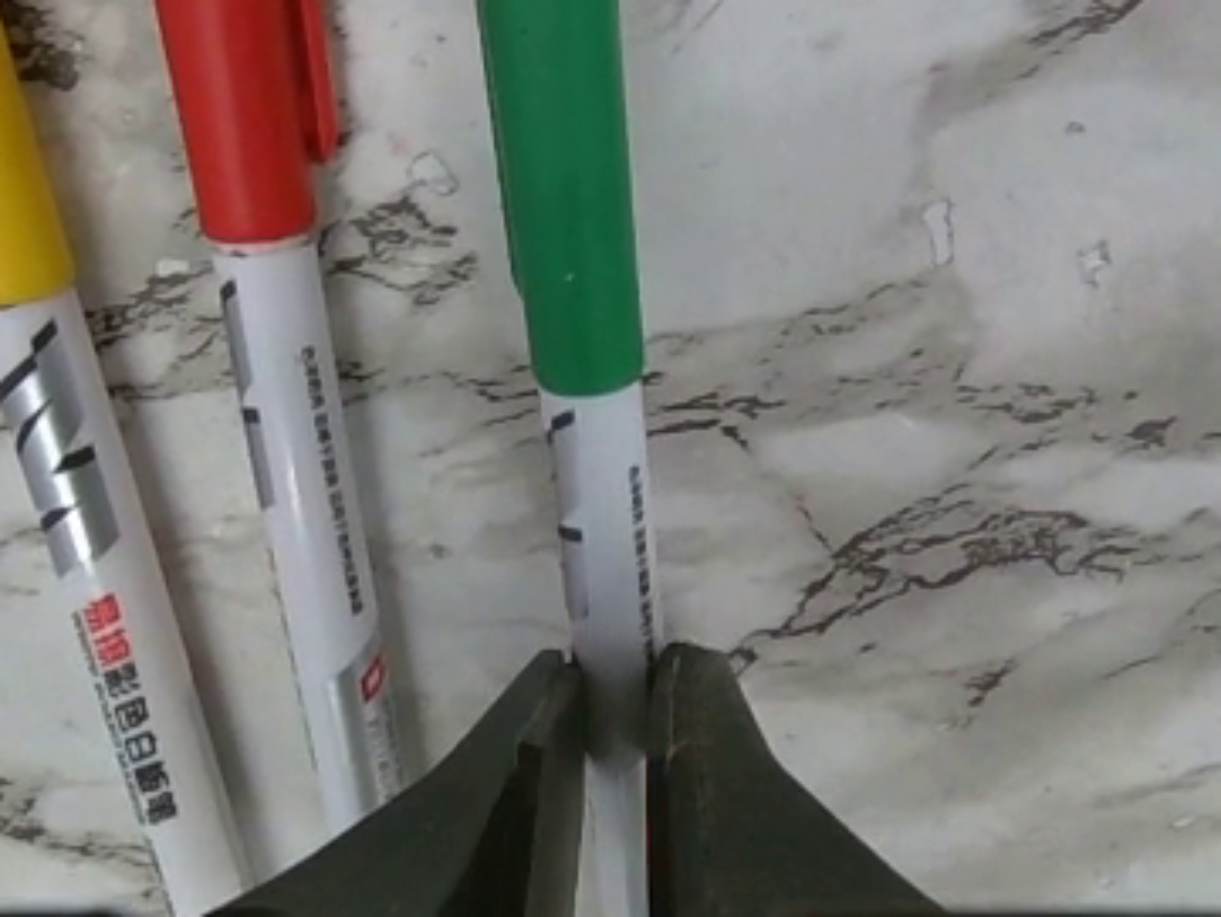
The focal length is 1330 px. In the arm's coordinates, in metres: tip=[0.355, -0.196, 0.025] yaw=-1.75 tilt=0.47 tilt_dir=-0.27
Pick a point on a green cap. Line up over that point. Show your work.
Green cap: pixel (549, 1)
Spot straight below the gripper: (621, 676)
Error right in the picture ≈ -0.004 m
Error up in the picture ≈ 0.071 m
Picture right, in the arm's axes = (cos(yaw), sin(yaw)) = (cos(-1.75), sin(-1.75)) = (-0.178, -0.984)
Picture up, in the arm's axes = (-sin(yaw), cos(yaw)) = (0.984, -0.178)
Move = error right × picture right + error up × picture up = -0.004 × (-0.178, -0.984) + 0.071 × (0.984, -0.178) = (0.071, -0.009) m
New position = tip + move = (0.355, -0.196) + (0.071, -0.009) = (0.426, -0.205) m
Distance to move = √(0.071² + (-0.009)²) = 0.072 m
Lined up to begin with (within 0.02 m)? 0.072 ≥ 0.02, so no
